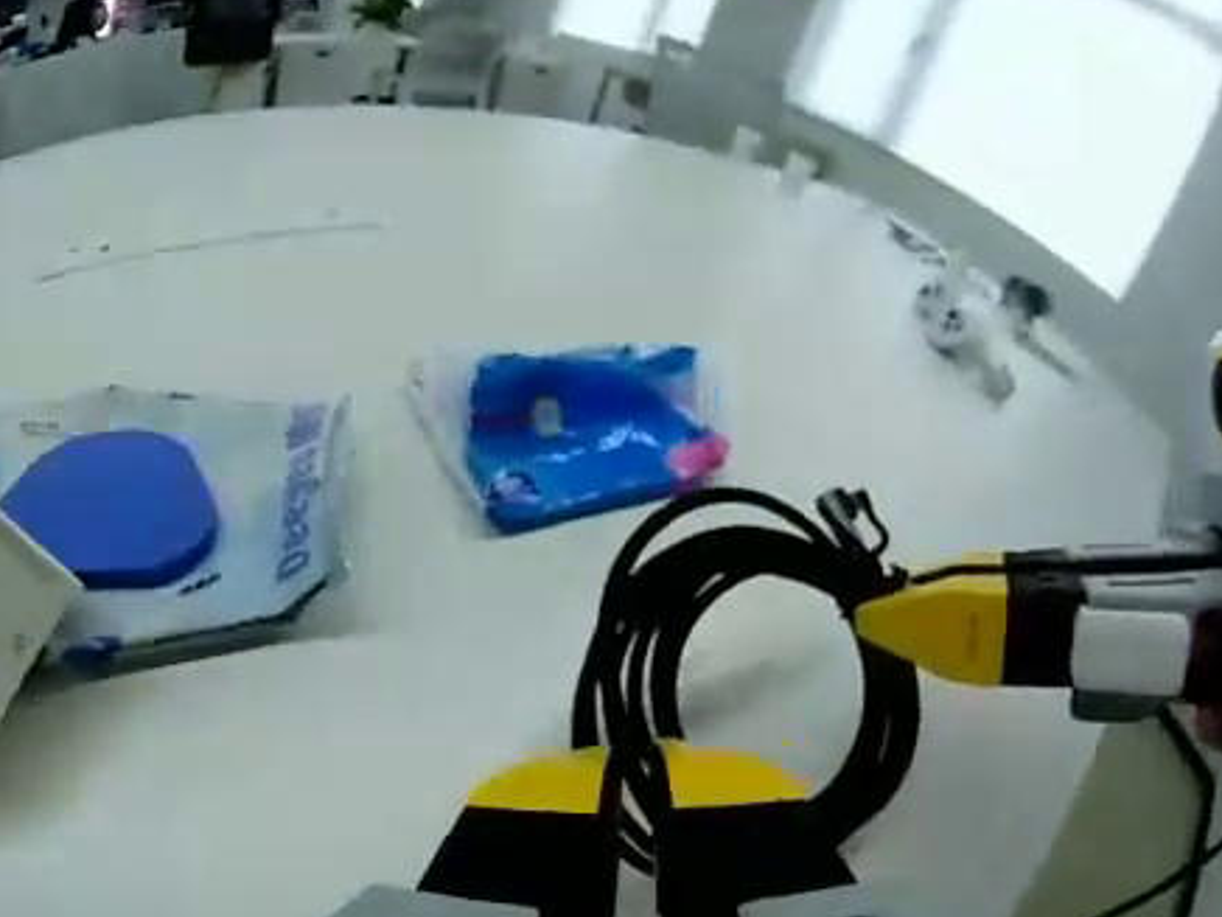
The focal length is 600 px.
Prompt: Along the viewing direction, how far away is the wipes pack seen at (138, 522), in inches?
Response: It's 6.4 in away.

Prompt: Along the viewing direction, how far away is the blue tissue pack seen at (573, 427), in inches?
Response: It's 10.7 in away.

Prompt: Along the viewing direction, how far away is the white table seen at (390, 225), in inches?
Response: It's 16.4 in away.

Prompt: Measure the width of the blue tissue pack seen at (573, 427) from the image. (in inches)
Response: Roughly 3.0 in.

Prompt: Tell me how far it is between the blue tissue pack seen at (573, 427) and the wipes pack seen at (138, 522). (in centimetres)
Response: Around 19.2 cm.

